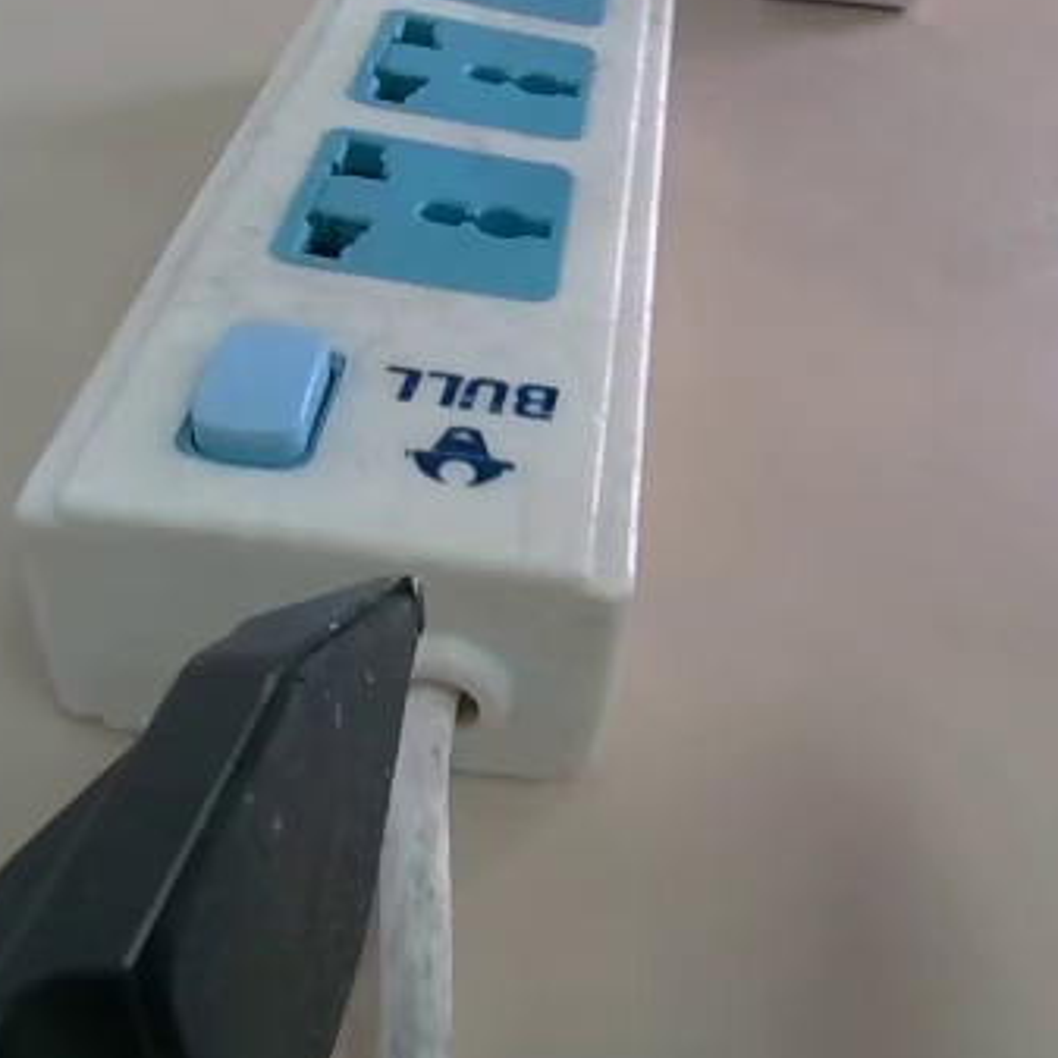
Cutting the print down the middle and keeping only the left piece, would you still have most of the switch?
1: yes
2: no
1
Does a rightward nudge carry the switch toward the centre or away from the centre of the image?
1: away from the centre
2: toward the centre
2
